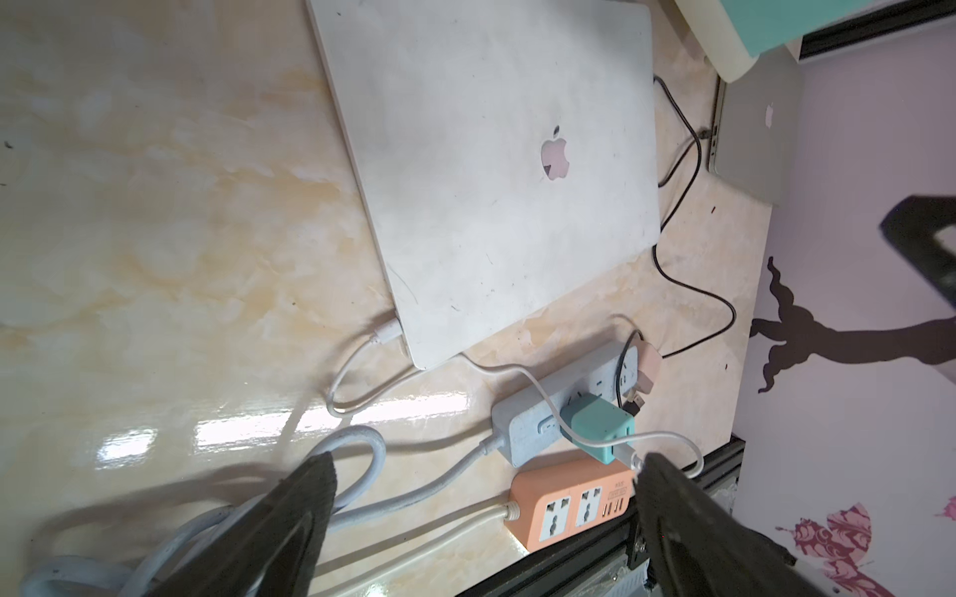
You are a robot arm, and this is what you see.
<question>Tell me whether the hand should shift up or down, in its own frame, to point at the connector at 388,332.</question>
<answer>Down</answer>
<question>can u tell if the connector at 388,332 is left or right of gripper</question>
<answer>Left</answer>
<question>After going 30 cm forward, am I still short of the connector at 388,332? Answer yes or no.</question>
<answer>No</answer>
